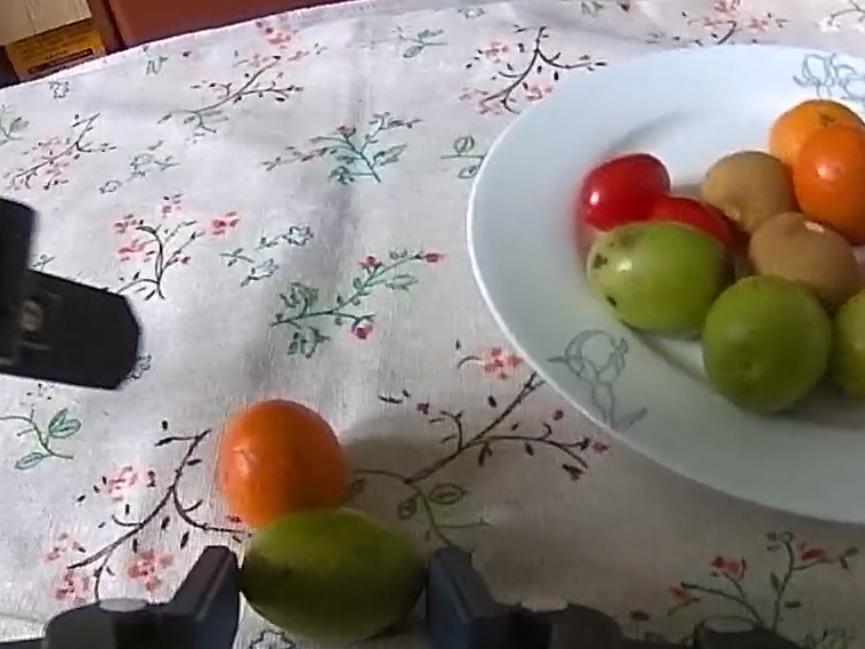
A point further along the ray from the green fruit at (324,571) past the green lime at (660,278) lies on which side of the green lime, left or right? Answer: right
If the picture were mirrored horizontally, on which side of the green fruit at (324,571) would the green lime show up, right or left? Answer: left
